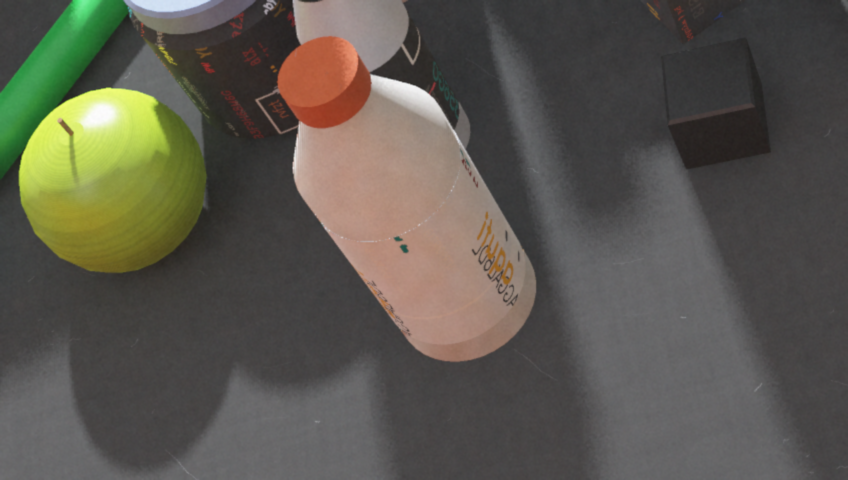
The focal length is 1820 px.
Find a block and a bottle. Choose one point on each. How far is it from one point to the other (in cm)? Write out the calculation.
Block: at (715, 104), depth: about 71.6 cm
Bottle: at (405, 204), depth: about 64.8 cm
Gap across the image: about 12.8 cm
Depth gap = 71.6 - 64.8 = 6.8 cm
Distance = sqrt(gap across the image^2 + depth gap^2) = sqrt(12.8^2 + 6.8^2) = 14.5 cm
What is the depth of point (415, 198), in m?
0.648
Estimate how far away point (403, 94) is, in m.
0.650
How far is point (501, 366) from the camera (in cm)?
72.9
